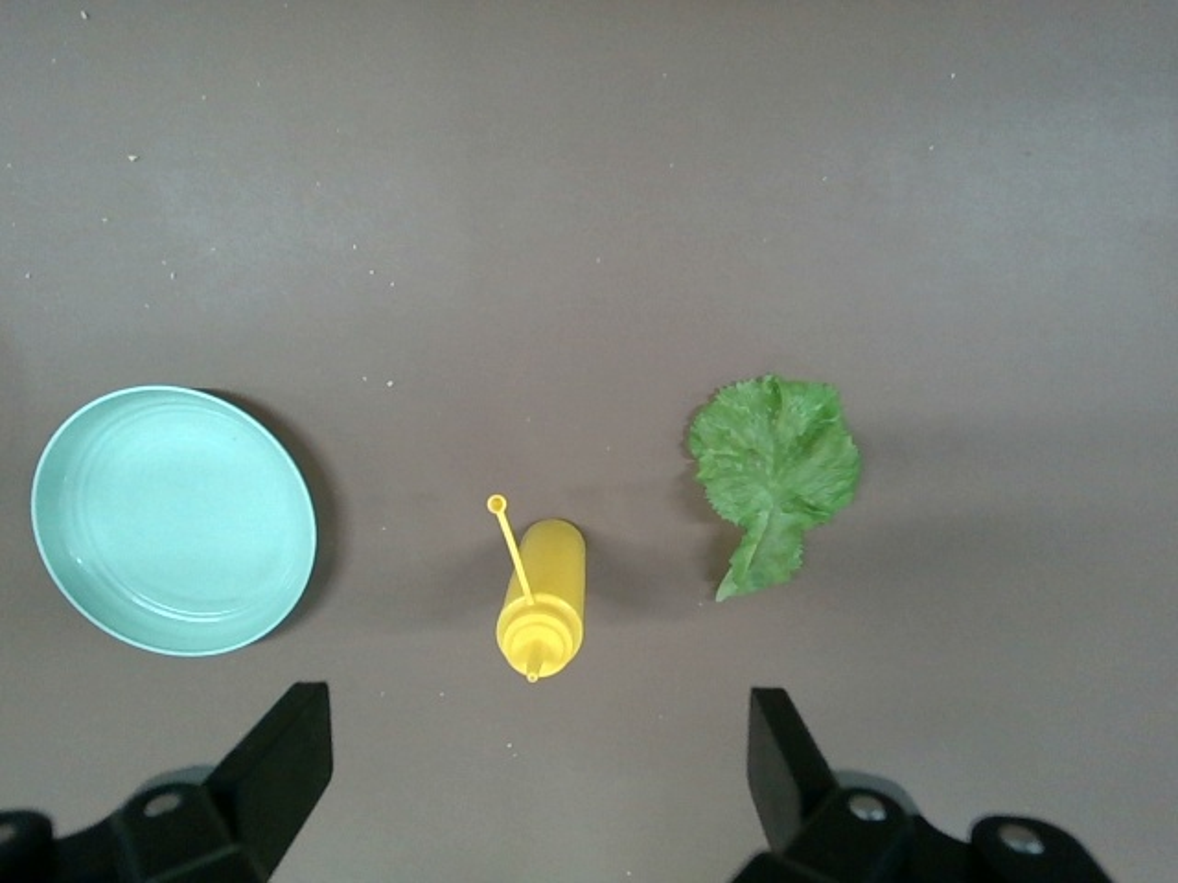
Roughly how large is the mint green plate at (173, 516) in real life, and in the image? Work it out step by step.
True span ≈ 20.0 cm
Opposite edges: (70, 418), (277, 625)
Apparent span = √((277 - 70)² + (625 - 418)²) = 293 px
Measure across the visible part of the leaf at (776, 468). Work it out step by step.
True span ≈ 14.2 cm
Opposite edges: (759, 379), (796, 568)
Apparent span = √((796 - 759)² + (568 - 379)²) = 193 px
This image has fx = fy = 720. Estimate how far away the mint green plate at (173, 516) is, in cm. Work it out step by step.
Distance from the camera = focal length × true span / apparent span = 720 × 20.0 / 293 = 49.1 cm
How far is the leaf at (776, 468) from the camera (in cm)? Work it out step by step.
Distance from the camera = focal length × true span / apparent span = 720 × 14.2 / 193 = 53.0 cm
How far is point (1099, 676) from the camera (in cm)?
54.4
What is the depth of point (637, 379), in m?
0.50
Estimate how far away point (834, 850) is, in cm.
9.5
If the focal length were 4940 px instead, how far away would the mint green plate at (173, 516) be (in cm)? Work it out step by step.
Distance from the camera = focal length × true span / apparent span = 4940 × 20.0 / 293 = 337.2 cm
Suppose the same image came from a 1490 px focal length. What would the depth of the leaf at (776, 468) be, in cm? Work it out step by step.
Distance from the camera = focal length × true span / apparent span = 1490 × 14.2 / 193 = 109.6 cm
